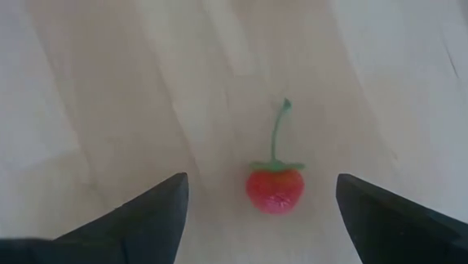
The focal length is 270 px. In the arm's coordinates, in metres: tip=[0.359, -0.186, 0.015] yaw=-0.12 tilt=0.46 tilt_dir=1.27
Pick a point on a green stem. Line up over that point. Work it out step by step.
Green stem: at (274, 165)
Going straight down, the gripper lands at: (252, 190)
Error right in the image ≈ 0.012 m
Error up in the image ≈ 0.011 m
Image right, in the arm's axes = (cos(yaw), sin(yaw)) = (cos(-0.12), sin(-0.12)) = (0.993, -0.120)
Image up, in the arm's axes = (-sin(yaw), cos(yaw)) = (0.120, 0.993)
Move = error right × image right + error up × image up = 0.012 × (0.993, -0.120) + 0.011 × (0.120, 0.993) = (0.013, 0.009) m
New position = tip + move = (0.359, -0.186) + (0.013, 0.009) = (0.372, -0.177) m
Distance to move = √(0.013² + 0.009²) = 0.016 m
Lined up already (within 0.02 m)? 0.016 < 0.02, so yes
